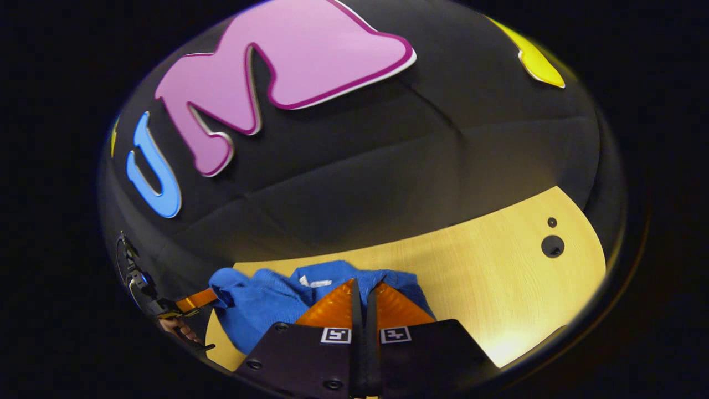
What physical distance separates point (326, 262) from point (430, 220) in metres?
0.24

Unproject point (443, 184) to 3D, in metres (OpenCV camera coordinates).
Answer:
(0.134, -0.033, 0.247)

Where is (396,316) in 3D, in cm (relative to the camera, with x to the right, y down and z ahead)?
(2.3, 7.0, 7.7)

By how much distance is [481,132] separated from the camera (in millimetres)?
176

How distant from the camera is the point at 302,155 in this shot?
8.41 inches

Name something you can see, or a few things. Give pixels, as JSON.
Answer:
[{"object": "small white tag", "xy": [316, 284]}, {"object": "blue garment", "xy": [260, 305]}]

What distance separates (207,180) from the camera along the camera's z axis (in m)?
0.24

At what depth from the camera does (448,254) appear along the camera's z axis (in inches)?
10.70

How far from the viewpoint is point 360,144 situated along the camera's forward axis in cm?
20.2

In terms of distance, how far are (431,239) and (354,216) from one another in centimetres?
16.2

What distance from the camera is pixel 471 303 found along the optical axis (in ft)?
0.58

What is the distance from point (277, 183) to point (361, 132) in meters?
0.15

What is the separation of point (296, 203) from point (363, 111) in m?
0.19

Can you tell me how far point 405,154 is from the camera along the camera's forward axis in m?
0.21

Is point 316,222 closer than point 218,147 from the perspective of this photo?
No

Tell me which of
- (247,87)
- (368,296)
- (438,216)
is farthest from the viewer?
(438,216)

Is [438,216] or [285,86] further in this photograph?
[438,216]

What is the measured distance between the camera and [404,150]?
20.7cm
